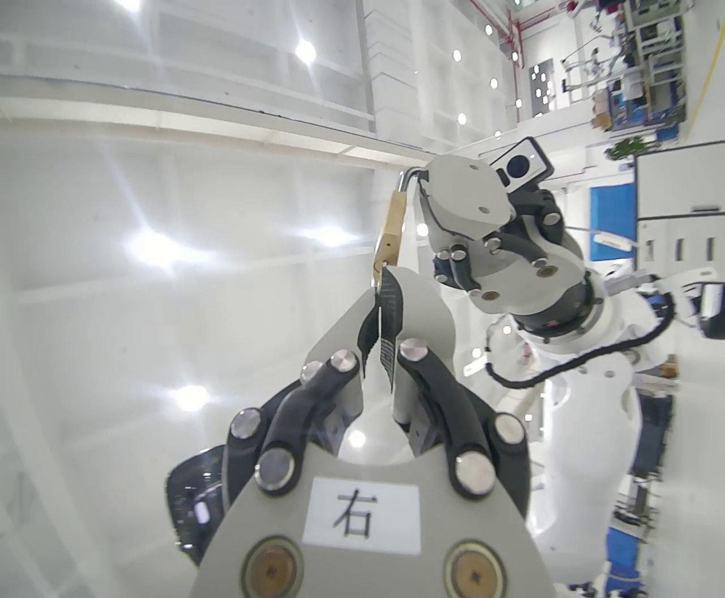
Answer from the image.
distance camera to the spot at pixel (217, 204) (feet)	8.0
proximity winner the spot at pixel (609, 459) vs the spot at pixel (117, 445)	spot at pixel (609, 459)
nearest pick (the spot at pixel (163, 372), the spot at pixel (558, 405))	spot at pixel (558, 405)
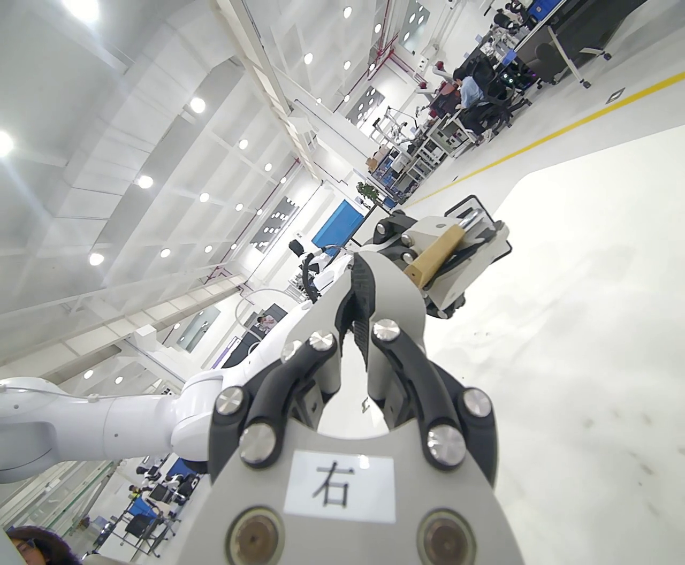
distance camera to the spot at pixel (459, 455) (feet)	0.2
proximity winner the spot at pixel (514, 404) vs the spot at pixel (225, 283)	spot at pixel (514, 404)
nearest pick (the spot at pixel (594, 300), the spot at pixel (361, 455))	spot at pixel (361, 455)
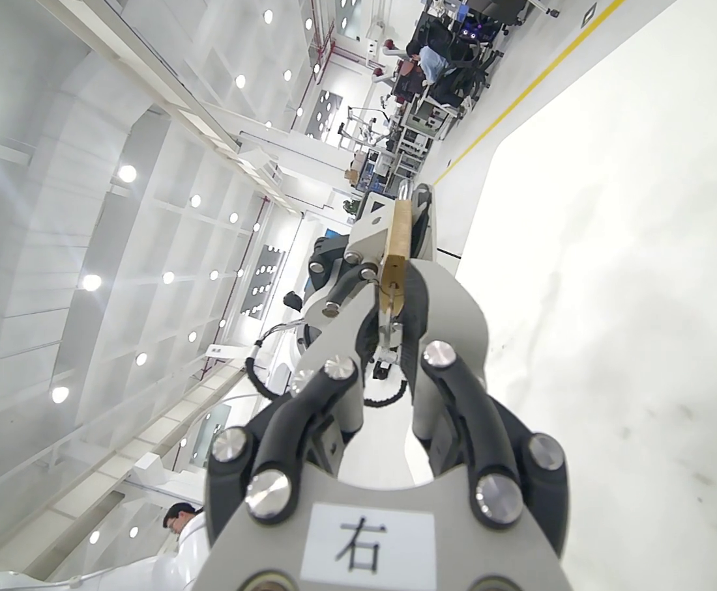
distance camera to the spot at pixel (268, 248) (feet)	21.2
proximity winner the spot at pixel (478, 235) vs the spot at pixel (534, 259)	spot at pixel (534, 259)
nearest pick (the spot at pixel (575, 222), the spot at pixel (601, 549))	spot at pixel (601, 549)
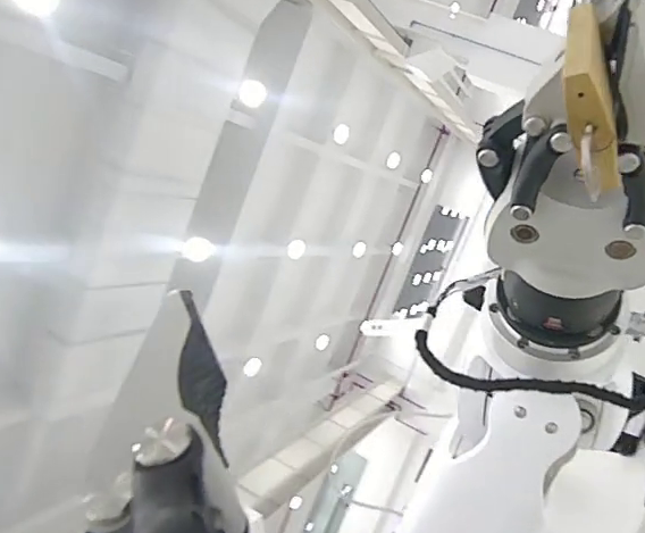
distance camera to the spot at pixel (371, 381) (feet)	25.6
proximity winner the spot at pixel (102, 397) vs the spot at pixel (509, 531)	spot at pixel (509, 531)
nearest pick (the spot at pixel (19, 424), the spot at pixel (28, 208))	spot at pixel (28, 208)
